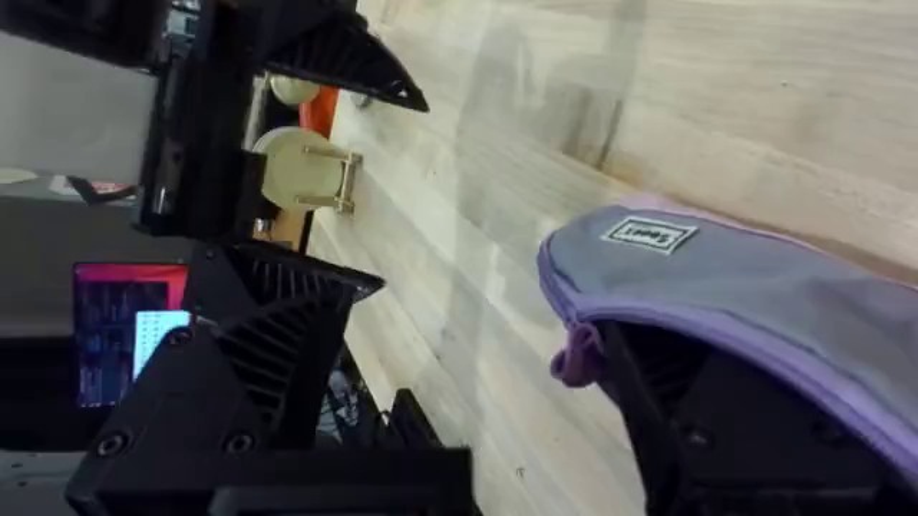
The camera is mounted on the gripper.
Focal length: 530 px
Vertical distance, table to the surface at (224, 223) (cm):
21.2
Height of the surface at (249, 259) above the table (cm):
20.0
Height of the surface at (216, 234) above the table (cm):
21.5
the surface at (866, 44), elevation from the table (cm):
0.0
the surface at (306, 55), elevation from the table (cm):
18.6
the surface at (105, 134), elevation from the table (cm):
26.8
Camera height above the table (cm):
25.1
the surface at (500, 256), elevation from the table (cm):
0.0
